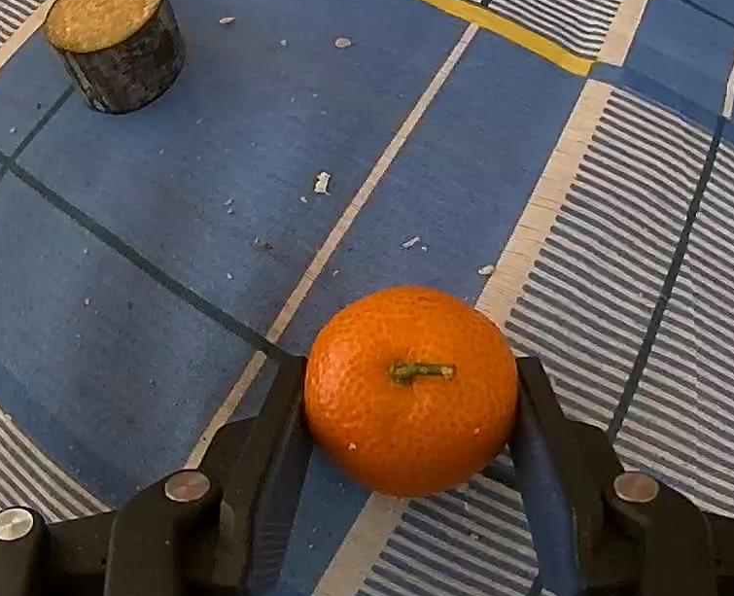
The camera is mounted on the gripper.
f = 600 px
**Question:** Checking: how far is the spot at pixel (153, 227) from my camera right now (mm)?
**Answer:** Roughly 139 mm.

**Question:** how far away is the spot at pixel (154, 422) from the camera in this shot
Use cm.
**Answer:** Looks like 13 cm.

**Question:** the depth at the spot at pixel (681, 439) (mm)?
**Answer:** Roughly 119 mm.

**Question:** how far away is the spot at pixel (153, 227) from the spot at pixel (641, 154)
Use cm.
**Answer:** Roughly 12 cm in a straight line.

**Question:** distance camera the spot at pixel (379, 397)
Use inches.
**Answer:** I'd estimate 4 in.

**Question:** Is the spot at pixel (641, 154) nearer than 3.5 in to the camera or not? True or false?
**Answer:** False.

